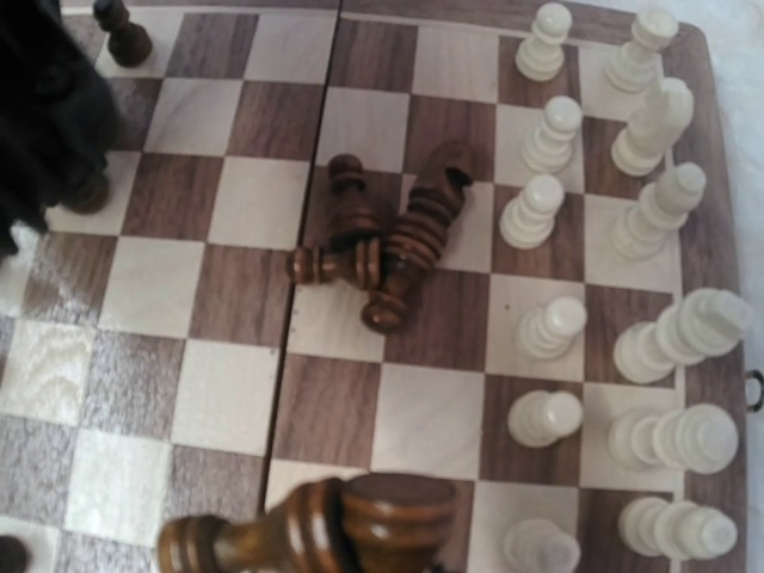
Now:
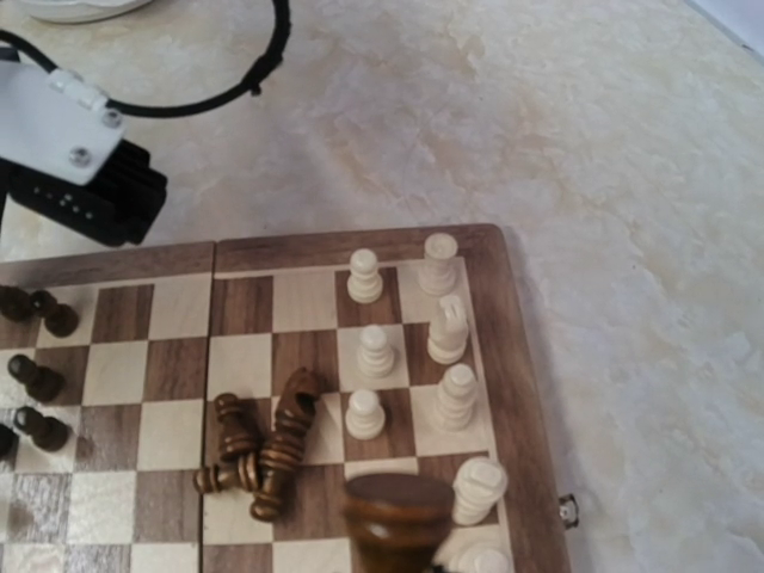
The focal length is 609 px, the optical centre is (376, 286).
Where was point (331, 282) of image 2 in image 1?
[493, 47]
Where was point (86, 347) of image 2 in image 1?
[158, 81]
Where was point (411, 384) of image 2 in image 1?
[586, 192]
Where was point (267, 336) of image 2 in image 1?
[405, 97]
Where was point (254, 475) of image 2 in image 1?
[376, 267]
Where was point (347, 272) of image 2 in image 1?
[517, 38]
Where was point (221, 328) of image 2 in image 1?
[343, 78]
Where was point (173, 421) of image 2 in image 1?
[265, 186]
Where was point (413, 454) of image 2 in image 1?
[581, 279]
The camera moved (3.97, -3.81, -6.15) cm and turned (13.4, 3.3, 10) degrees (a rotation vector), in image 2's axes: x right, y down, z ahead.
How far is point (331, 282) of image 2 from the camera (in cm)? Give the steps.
Same point in image 1: (493, 47)
Lens distortion: too large to triangulate
Estimated depth: about 28.6 cm
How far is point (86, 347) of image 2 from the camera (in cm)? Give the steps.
Same point in image 1: (158, 81)
Lens distortion: too large to triangulate
Estimated depth: about 27.0 cm
